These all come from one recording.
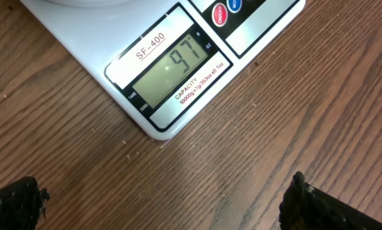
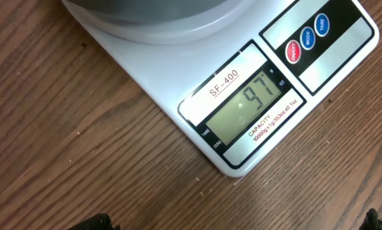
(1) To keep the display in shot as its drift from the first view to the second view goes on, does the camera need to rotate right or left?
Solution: Right
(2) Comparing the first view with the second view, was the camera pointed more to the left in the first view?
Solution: No
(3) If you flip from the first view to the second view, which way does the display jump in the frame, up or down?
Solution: Down
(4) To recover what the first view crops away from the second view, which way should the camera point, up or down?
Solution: Up
